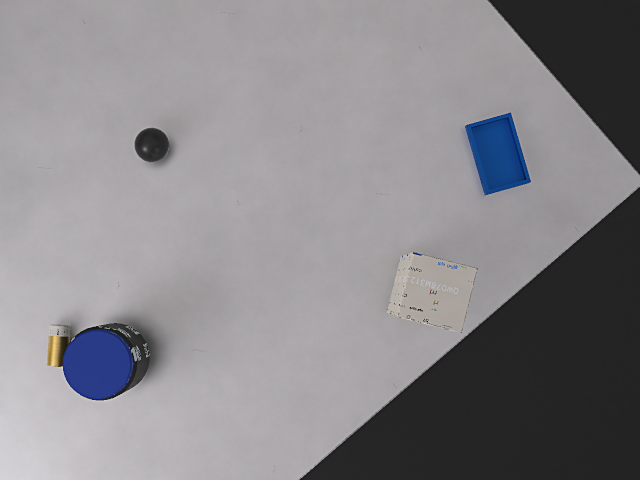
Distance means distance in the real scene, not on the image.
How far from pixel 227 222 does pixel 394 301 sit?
0.797ft

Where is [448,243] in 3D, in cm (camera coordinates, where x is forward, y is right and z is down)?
(151.6, 16.1, 0.4)

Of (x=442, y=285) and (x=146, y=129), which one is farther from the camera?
(x=146, y=129)

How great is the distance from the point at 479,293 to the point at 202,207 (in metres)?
0.36

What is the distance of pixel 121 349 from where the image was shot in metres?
1.38

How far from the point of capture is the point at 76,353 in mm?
1379

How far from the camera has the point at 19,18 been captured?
1.52 m

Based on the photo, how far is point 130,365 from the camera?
1.38m

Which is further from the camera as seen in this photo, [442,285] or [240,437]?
[240,437]

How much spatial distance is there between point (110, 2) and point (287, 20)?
22.4 cm

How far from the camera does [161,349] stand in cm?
151.0

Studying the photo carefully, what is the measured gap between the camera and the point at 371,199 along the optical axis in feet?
4.98

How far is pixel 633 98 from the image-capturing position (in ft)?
7.50

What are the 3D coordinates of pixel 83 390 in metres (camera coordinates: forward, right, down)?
(1.377, -0.269, 0.171)

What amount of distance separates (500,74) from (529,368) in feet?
2.90

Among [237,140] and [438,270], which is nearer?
[438,270]

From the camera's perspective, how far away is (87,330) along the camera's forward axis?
1.40m
